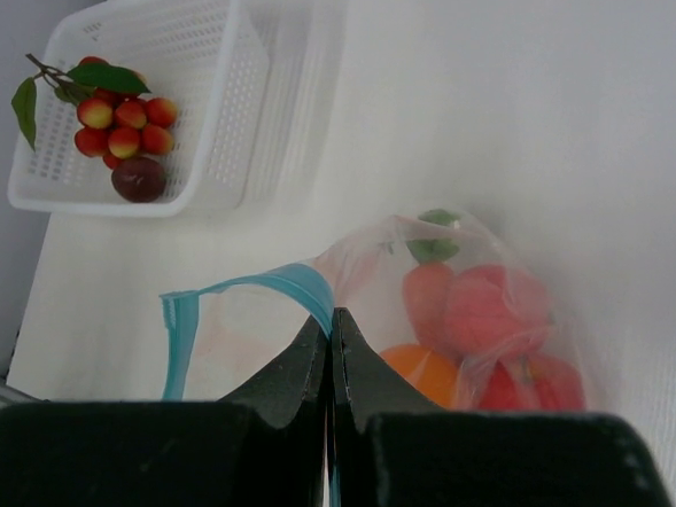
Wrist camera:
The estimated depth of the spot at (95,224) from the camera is 644 millimetres.
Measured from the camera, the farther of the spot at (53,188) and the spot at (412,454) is the spot at (53,188).
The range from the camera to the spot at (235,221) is 512 millimetres.
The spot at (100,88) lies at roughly 550 millimetres from the camera.
